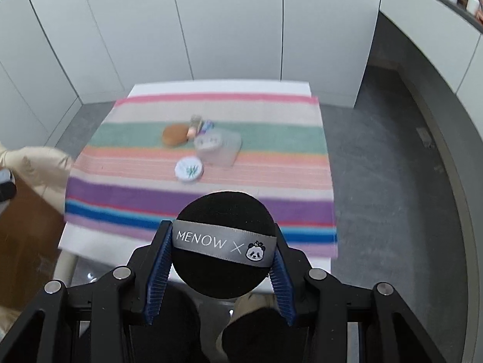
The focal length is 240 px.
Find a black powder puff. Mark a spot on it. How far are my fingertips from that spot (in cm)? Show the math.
Where the fingertips would meet: pixel (218, 232), depth ≈ 12.9 cm
Black powder puff: pixel (223, 278), depth ≈ 9.8 cm
Forward = object depth - fingertip depth = 9.8 - 12.9 = -3.1 cm
Right of the fingertips ≈ 0.2 cm
Down from the fingertips ≈ 1.3 cm
Total distance = sqrt(forward^2 + right^2 + down^2) = sqrt((-3.1)^2 + 0.2^2 + 1.3^2) = 3.4 cm
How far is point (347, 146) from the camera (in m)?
1.028
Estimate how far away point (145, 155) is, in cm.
53.9
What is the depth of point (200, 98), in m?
0.633
